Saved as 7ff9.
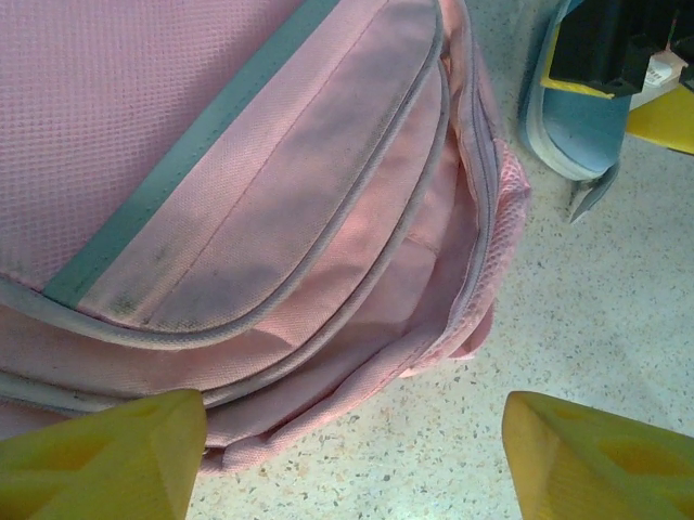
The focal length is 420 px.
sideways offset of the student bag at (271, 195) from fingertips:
Left: 2.9 cm
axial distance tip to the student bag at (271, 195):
7.2 cm
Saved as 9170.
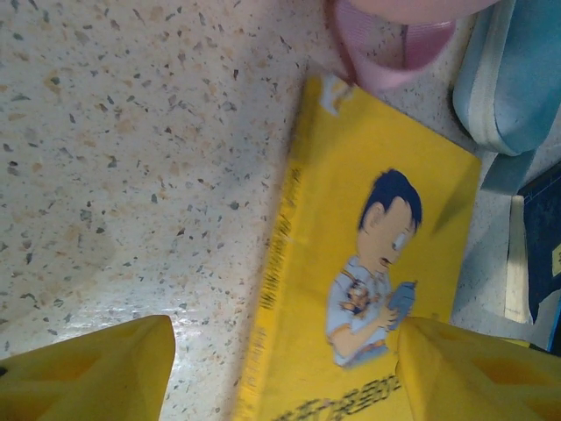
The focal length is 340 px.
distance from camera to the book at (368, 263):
17.0 cm
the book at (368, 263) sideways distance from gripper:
Right: 4.1 cm
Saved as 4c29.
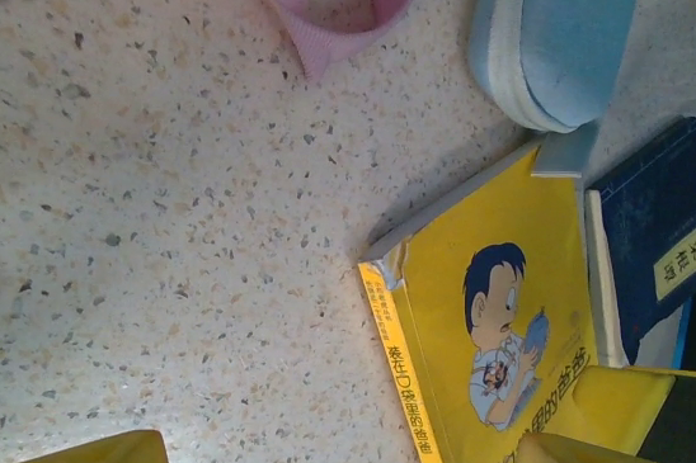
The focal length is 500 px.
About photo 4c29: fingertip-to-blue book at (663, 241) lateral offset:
Right: 24.4 cm
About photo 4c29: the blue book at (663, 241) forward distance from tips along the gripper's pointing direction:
28.0 cm
